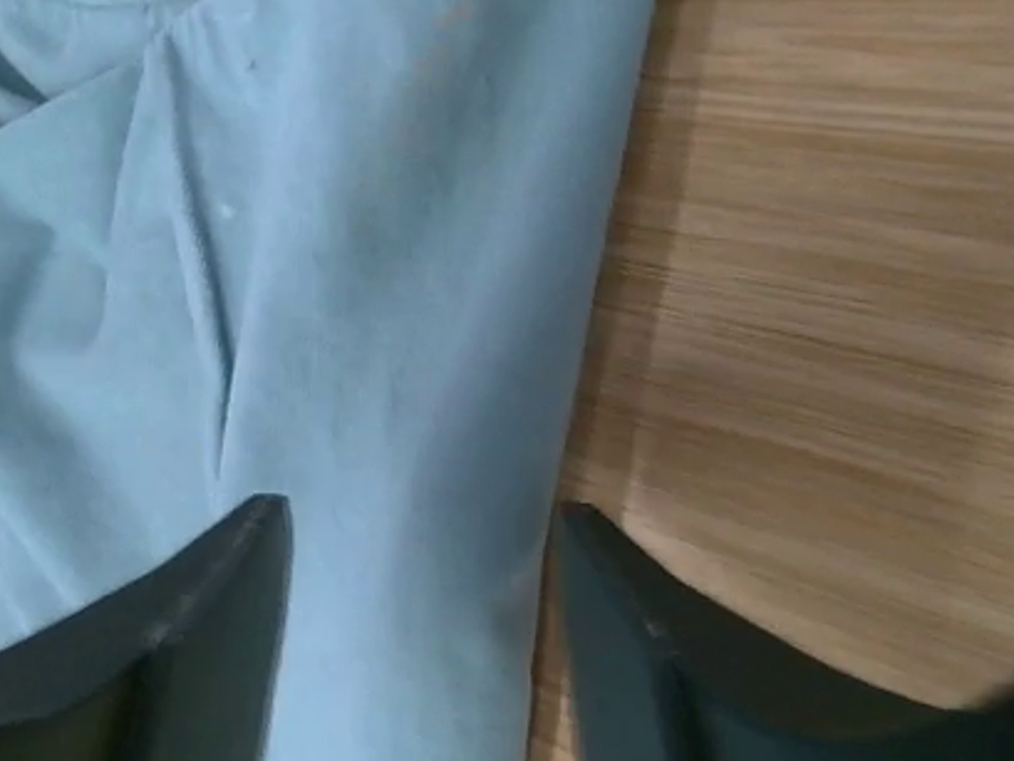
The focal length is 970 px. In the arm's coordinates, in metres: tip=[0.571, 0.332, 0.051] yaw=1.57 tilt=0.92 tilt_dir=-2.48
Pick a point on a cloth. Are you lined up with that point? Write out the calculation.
Cloth: at (219, 149)
Spot straight below the gripper: (443, 502)
Error right in the image ≈ -0.063 m
Error up in the image ≈ 0.056 m
Image right, in the arm's axes = (cos(yaw), sin(yaw)) = (cos(1.57), sin(1.57)) = (0.001, 1.000)
Image up, in the arm's axes = (-sin(yaw), cos(yaw)) = (-1.000, 0.001)
Move = error right × image right + error up × image up = -0.063 × (0.001, 1.000) + 0.056 × (-1.000, 0.001) = (-0.056, -0.063) m
New position = tip + move = (0.571, 0.332) + (-0.056, -0.063) = (0.515, 0.269) m
Length of the move = √((-0.056)² + (-0.063)²) = 0.084 m
Lined up (within 0.02 m)? 0.084 ≥ 0.02, so no
